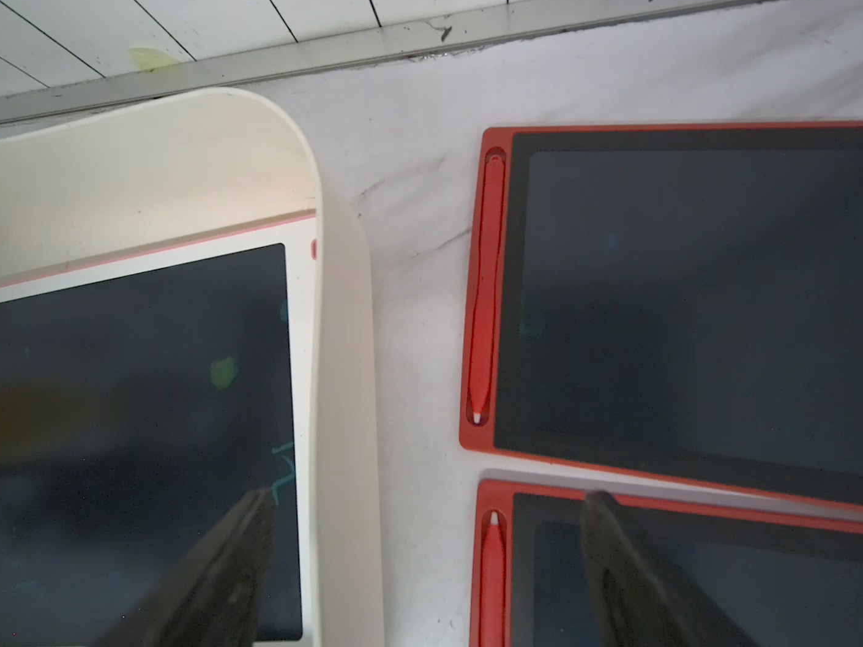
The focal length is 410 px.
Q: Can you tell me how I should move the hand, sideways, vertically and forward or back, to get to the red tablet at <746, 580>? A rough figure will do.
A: 116 mm right; 71 mm down; 27 mm forward
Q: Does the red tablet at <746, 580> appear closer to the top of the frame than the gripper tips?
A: no
